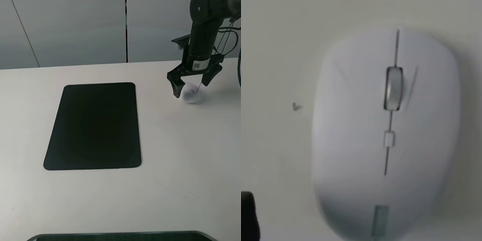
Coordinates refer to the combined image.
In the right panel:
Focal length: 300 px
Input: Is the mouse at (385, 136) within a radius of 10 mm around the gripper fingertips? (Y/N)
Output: N
